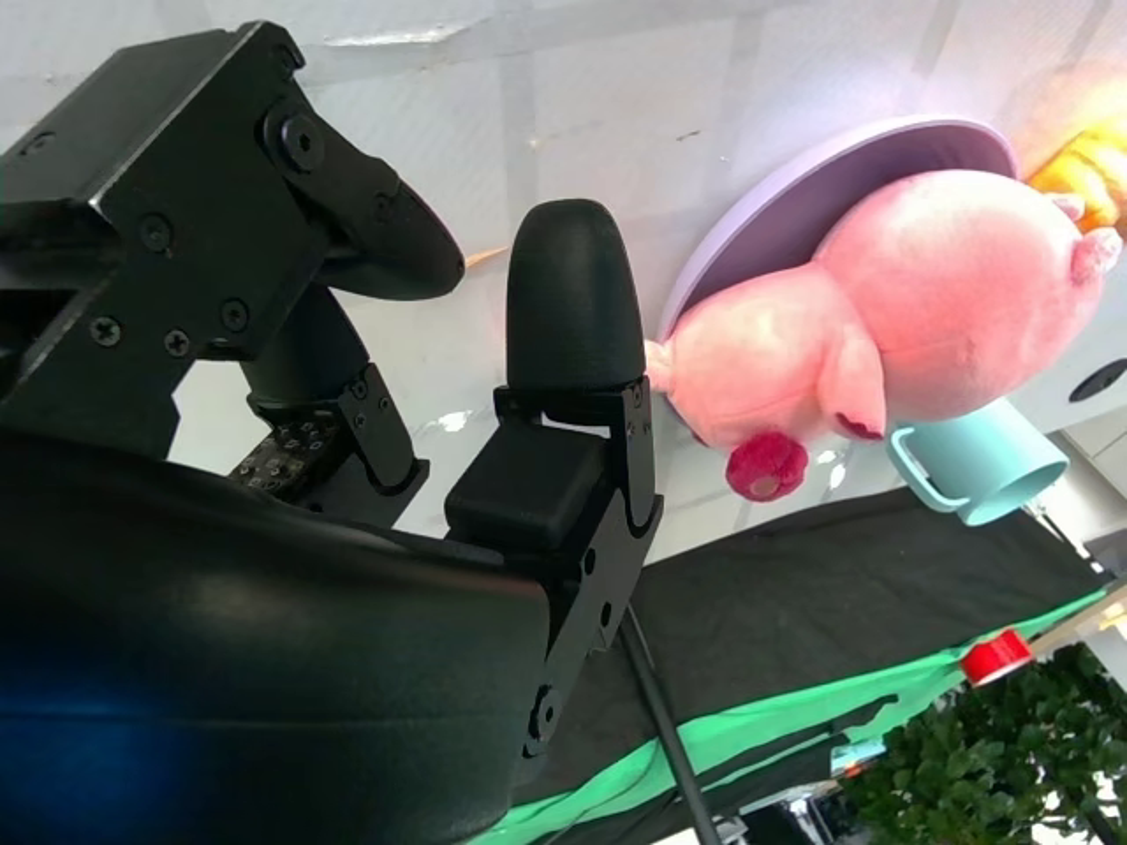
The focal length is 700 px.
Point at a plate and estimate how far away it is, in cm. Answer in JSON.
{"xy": [828, 176], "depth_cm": 29.9}
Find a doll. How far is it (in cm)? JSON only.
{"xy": [881, 317], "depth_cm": 28.1}
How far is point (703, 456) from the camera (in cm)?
47.8
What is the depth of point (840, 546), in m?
1.040
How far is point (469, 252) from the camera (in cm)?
27.2
